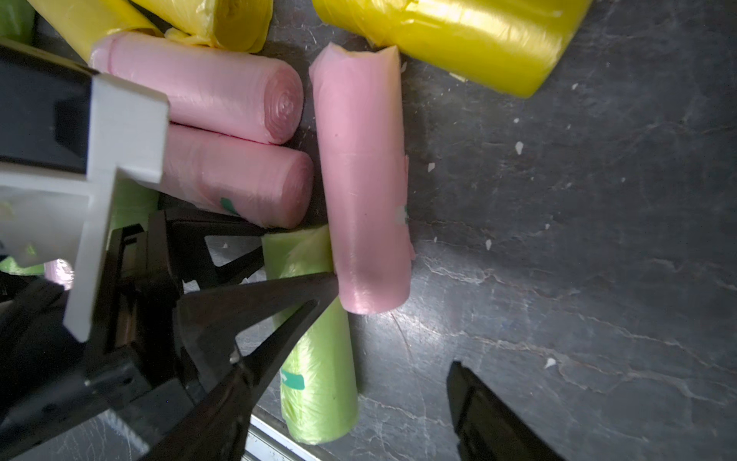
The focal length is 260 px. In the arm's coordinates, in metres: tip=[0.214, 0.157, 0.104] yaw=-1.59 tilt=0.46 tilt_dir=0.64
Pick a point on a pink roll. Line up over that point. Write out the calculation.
Pink roll: pixel (358, 179)
Spot straight below the gripper: (384, 315)
Gap right in the image ≈ -0.015 m
Gap up in the image ≈ 0.072 m
Image right, in the arm's axes = (cos(yaw), sin(yaw)) = (cos(-1.59), sin(-1.59)) = (-0.019, -1.000)
Image up, in the arm's axes = (-sin(yaw), cos(yaw)) = (1.000, -0.019)
Move = gap right × image right + gap up × image up = -0.015 × (-0.019, -1.000) + 0.072 × (1.000, -0.019) = (0.072, 0.014) m
Target = tip + move = (0.214, 0.157) + (0.072, 0.014) = (0.286, 0.171) m
Distance to move = √(0.072² + 0.014²) = 0.073 m
Lined up before moving (within 0.02 m)? 0.073 ≥ 0.02, so no
